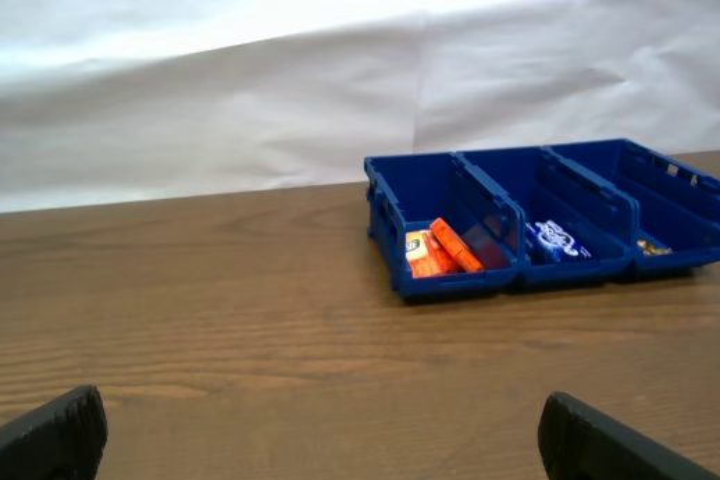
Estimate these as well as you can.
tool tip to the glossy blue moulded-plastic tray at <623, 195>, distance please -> 39.2 cm
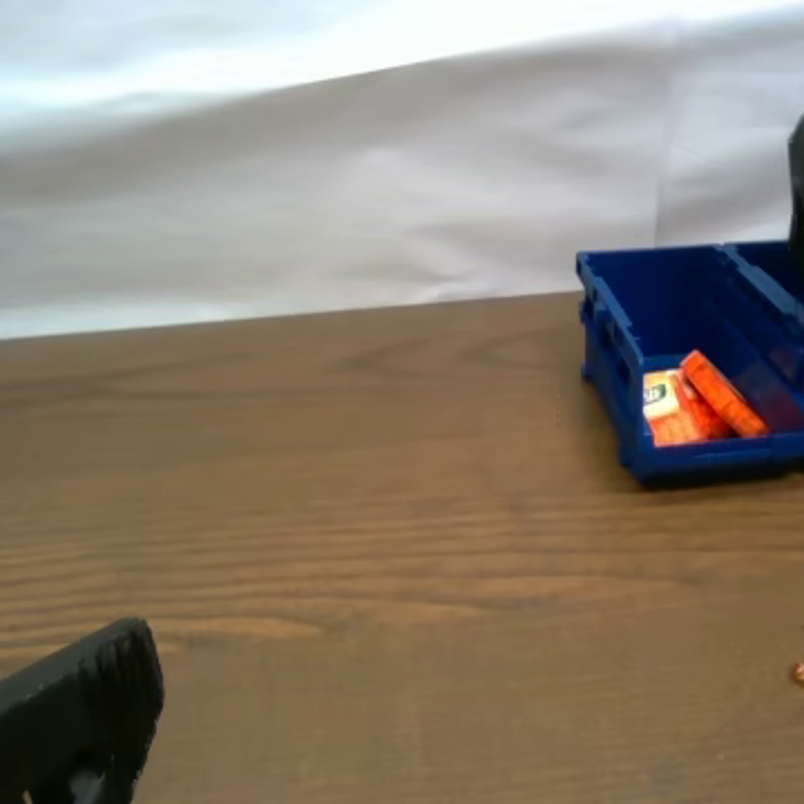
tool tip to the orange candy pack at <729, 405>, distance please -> 33.5 cm
